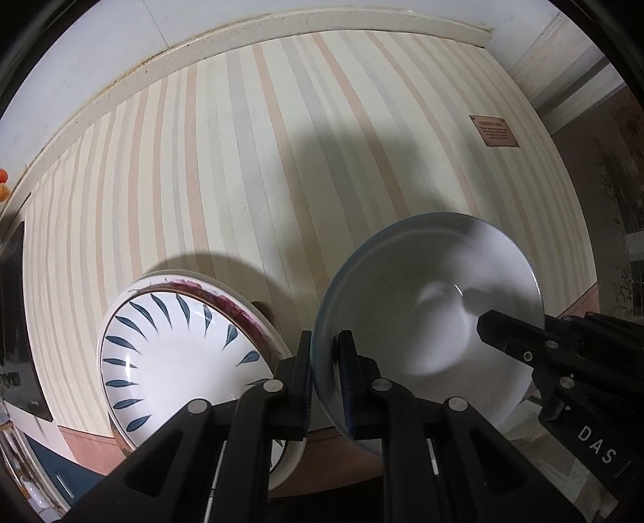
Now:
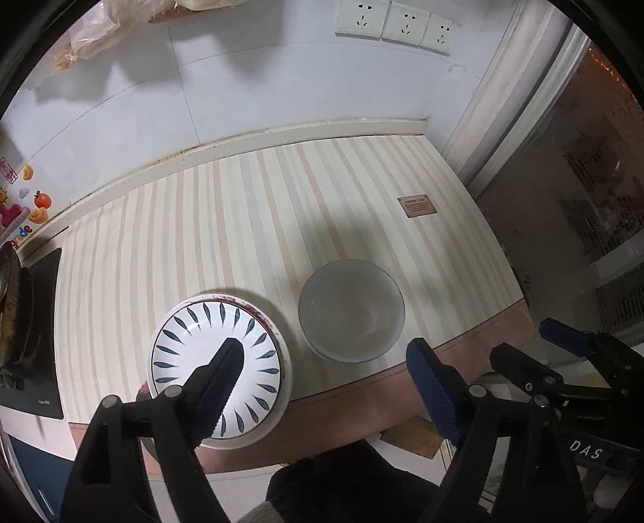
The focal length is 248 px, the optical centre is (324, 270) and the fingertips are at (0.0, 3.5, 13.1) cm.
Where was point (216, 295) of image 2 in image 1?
[170, 278]
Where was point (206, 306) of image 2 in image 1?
[157, 299]
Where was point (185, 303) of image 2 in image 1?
[128, 292]
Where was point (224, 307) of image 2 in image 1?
[185, 298]
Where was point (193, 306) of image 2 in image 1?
[139, 299]
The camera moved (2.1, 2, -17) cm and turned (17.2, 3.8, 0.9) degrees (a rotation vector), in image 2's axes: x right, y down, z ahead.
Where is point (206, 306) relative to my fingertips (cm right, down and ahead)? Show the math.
In image 1: (157, 299)
Lens distortion: too large to triangulate
Estimated depth ≈ 30.9 cm
Right of the camera ≈ -16.1 cm
Down from the camera ≈ 4.9 cm
From the fingertips = (right, down, depth) - fingertips = (-16.1, 4.9, 30.9) - (0.0, 3.5, 13.1) = (-16.1, 1.4, 17.8) cm
Between the fingers? no
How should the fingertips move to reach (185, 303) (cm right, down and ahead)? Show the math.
In image 1: (128, 292)
Lens distortion: too large to triangulate
Estimated depth ≈ 30.1 cm
Right of the camera ≈ -19.1 cm
Down from the camera ≈ 4.4 cm
From the fingertips = (right, down, depth) - fingertips = (-19.1, 4.4, 30.1) - (0.0, 3.5, 13.1) = (-19.1, 0.9, 17.0) cm
Between the fingers? no
